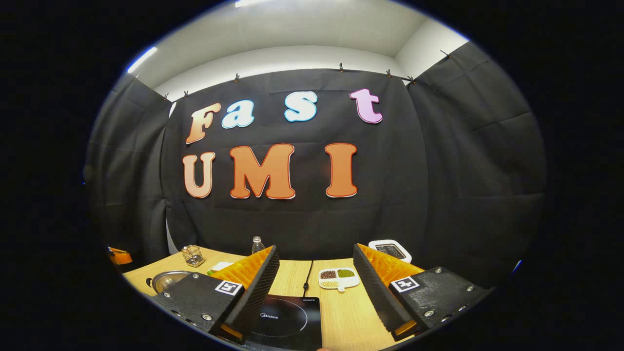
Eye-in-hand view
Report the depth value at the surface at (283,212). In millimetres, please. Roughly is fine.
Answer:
744
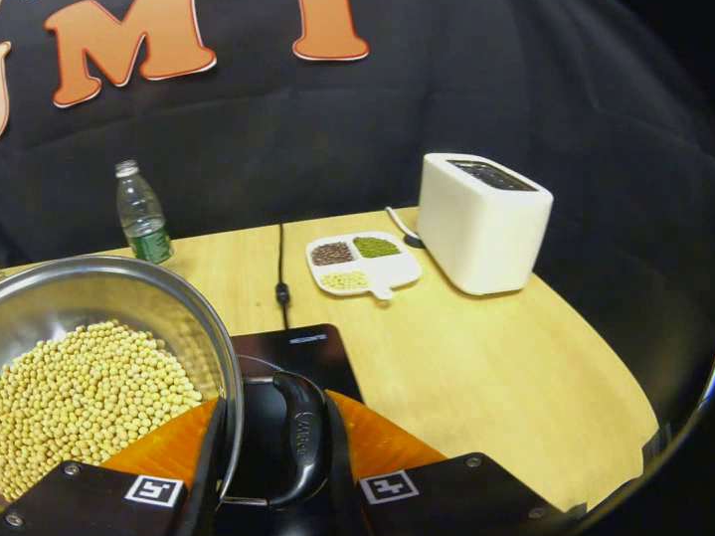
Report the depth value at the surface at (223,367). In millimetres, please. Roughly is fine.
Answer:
132
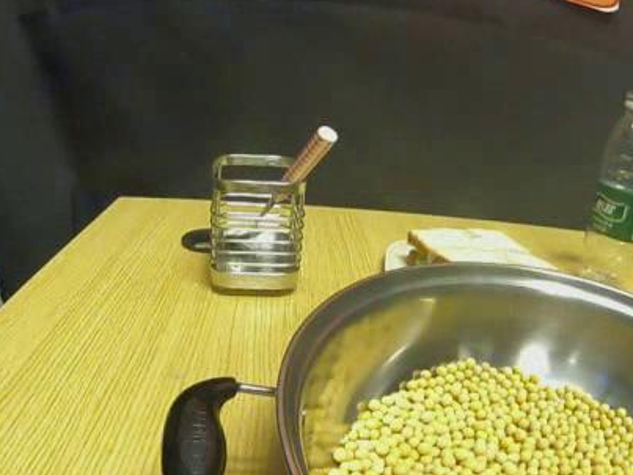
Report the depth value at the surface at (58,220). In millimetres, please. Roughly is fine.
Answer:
712
